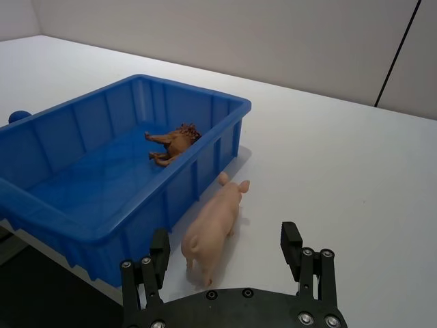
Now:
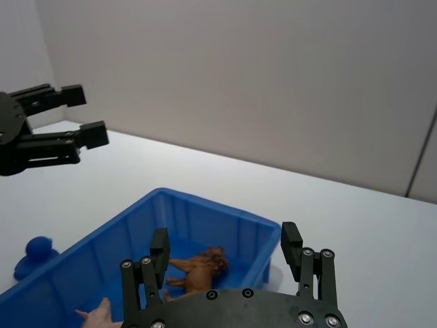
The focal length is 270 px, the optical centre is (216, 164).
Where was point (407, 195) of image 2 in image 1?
[376, 104]
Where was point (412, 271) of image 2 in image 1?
[366, 155]
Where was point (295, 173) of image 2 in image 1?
[274, 85]
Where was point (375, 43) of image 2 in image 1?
out of view
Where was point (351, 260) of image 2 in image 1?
[314, 146]
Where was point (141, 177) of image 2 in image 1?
hidden
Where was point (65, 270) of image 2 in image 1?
[47, 126]
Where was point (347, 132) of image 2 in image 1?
[327, 40]
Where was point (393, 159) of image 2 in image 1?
[367, 68]
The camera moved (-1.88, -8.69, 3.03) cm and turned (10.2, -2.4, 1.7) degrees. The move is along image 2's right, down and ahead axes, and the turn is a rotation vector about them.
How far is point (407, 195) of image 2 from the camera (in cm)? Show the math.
Same point in image 1: (376, 104)
Lens distortion: small
With the camera's turn undone = (376, 104) rotated by (-10.2, 2.4, -1.7) degrees = (386, 147)
Parallax in y = 147 - 195 = -48 px
Pixels from centre = 147 - 164 = -17 px
Depth = (focal length * move down - pixels from centre * move ahead) / parallax = (270 * (-8.69) - (-17) * 3.03) / (-48) = (-2346.3 - (-51.51)) / (-48) = -2294.79 / (-48) = 47.8 cm
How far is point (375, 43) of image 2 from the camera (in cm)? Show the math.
Same point in image 1: out of view, so can't triangulate
Estimated depth ~ 41.6 cm
